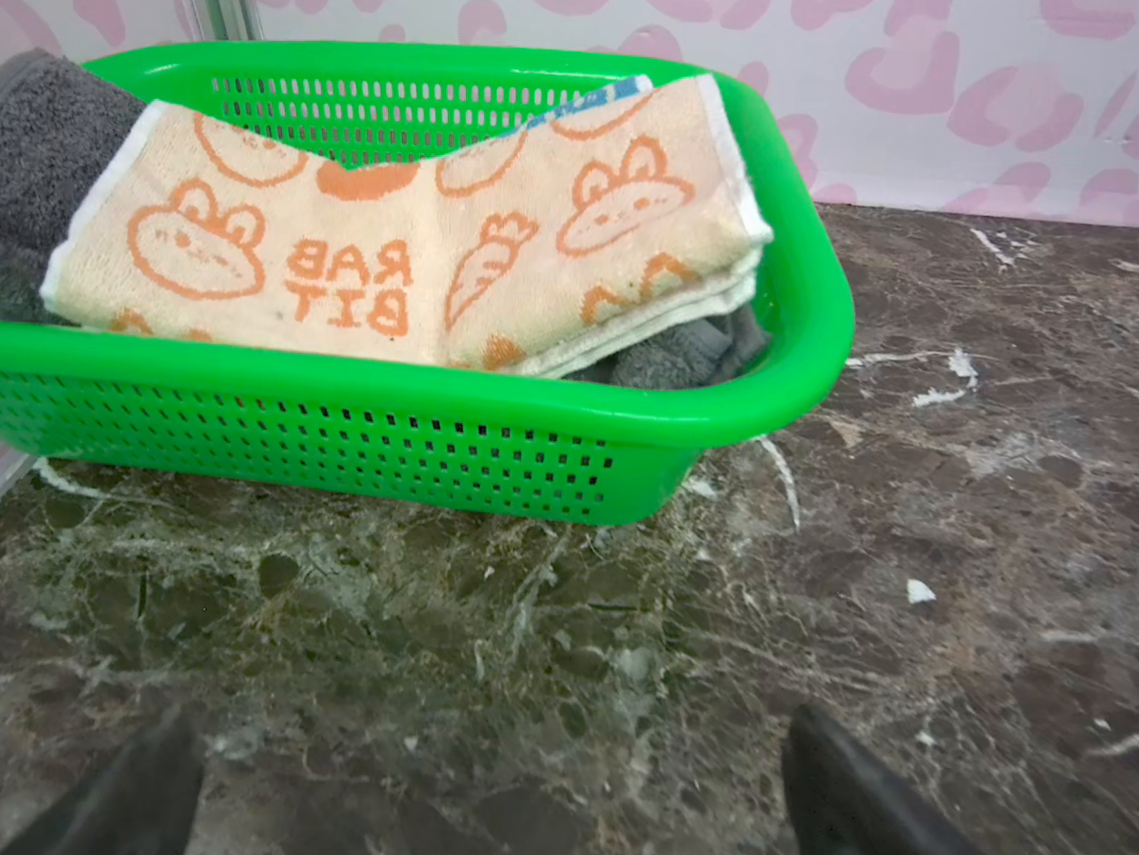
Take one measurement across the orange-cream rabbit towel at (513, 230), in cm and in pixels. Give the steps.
Physical size ~ 22.5 cm
Endpoints: (53, 253), (762, 219)
Size in pixels = sqrt((762 - 53)**2 + (253 - 219)**2) = 710 px
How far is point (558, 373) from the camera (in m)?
0.218
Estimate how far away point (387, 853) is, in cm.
17.2
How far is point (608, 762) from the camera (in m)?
0.187
